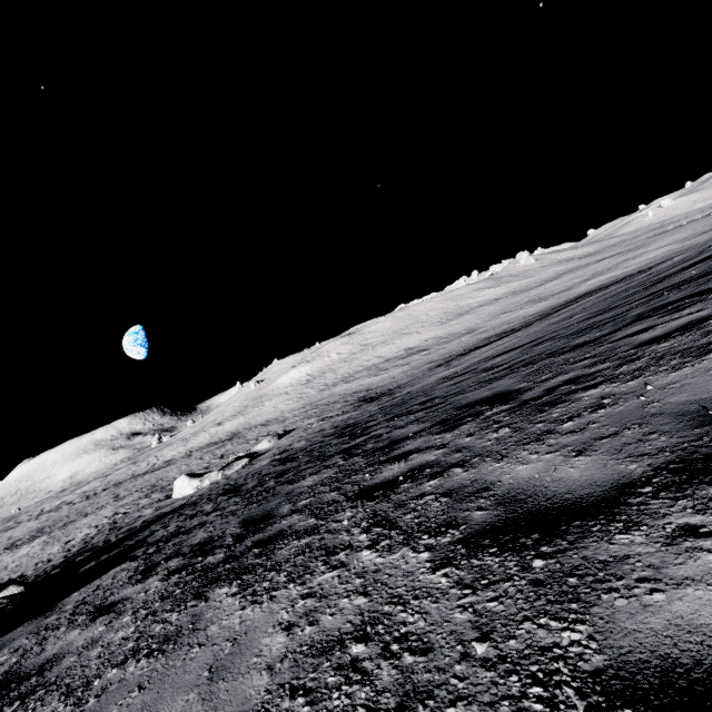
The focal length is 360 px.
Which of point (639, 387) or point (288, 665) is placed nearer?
point (288, 665)

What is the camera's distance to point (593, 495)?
2.01m

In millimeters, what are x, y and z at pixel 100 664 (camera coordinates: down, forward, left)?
(2481, 2861, 2052)

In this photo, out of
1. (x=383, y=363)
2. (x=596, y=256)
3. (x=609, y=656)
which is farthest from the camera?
(x=596, y=256)

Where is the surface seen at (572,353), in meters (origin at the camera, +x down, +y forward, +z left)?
(-0.05, 6.36, -3.87)

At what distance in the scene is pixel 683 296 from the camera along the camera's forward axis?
6617mm

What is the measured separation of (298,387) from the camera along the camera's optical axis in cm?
6481

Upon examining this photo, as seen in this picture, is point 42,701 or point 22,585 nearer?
point 42,701

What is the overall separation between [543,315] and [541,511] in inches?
1202

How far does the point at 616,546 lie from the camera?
5.18ft

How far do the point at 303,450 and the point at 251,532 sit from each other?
28.8 ft

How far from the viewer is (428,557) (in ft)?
7.14

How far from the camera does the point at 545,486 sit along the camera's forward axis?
2342mm

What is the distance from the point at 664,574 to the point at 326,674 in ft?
4.87

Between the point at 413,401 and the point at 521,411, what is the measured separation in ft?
23.9

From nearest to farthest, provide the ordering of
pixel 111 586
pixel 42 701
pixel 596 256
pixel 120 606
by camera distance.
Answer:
pixel 42 701 < pixel 120 606 < pixel 111 586 < pixel 596 256

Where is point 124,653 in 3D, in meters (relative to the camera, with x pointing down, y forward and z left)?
(2.39, 2.86, 1.86)

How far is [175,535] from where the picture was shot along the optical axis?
299 inches

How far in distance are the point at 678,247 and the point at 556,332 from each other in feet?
127

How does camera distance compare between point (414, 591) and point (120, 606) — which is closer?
point (414, 591)

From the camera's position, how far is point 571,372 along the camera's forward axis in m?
5.03

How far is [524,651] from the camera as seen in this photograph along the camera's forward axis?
131cm

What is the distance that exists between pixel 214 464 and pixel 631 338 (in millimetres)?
31650
